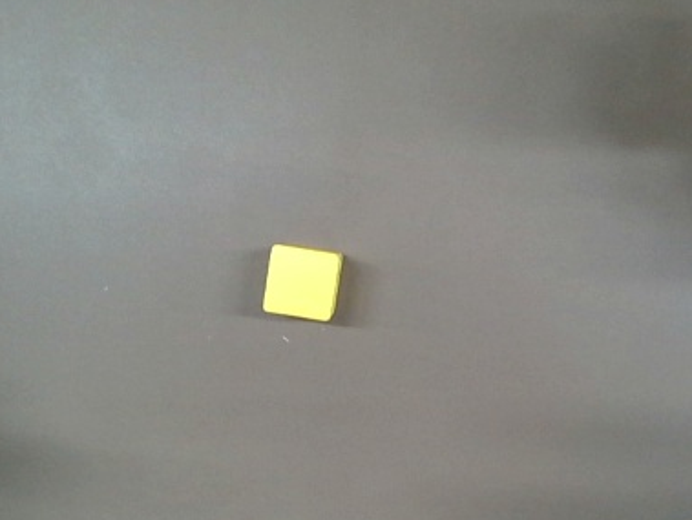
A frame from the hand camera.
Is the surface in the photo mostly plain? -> Yes, the surface is mostly plain.
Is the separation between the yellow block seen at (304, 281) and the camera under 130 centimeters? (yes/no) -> Yes.
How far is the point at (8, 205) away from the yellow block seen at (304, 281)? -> Looks like 25.4 centimeters.
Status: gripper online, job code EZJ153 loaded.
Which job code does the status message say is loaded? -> EZJ153
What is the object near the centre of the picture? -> A yellow block
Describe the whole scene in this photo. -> A single yellow block with slightly rounded corners sits on a plain grey surface. A few tiny pale specks are scattered on the surface, and soft dark shadows appear toward some of the edges.
